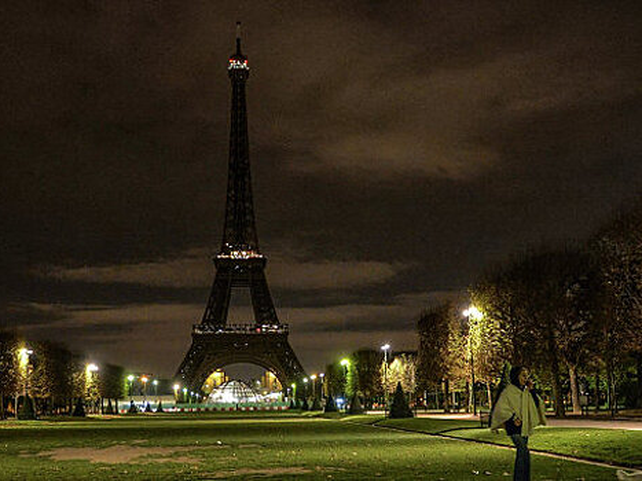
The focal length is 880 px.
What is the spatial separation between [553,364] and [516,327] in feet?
11.1

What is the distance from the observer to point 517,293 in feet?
187

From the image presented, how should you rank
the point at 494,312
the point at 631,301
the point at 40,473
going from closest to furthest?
1. the point at 40,473
2. the point at 631,301
3. the point at 494,312

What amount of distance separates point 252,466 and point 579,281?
41.3m

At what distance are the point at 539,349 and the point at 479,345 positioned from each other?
13.6 feet

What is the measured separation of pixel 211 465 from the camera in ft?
82.9

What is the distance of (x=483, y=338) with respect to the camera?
57082 millimetres

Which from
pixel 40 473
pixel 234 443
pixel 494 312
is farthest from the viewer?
pixel 494 312

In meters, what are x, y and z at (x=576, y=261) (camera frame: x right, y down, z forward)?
(17.81, 1.48, 60.70)

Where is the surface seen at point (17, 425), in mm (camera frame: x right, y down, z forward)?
(-24930, 15175, 72152)

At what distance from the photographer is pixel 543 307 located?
55129 millimetres

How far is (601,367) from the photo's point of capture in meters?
68.6

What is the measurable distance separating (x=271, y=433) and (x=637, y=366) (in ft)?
134

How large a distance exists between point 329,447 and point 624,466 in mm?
13158

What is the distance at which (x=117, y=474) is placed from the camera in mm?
22509

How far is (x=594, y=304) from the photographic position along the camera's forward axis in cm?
5761

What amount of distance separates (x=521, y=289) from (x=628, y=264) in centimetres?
1017

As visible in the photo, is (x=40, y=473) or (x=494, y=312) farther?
(x=494, y=312)

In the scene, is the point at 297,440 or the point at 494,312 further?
the point at 494,312

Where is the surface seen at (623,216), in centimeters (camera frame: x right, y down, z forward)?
(1690, -134, 4868)

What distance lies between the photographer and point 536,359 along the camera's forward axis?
55.5 metres

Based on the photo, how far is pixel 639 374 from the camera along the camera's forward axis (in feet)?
237

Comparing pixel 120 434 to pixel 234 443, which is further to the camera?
pixel 120 434
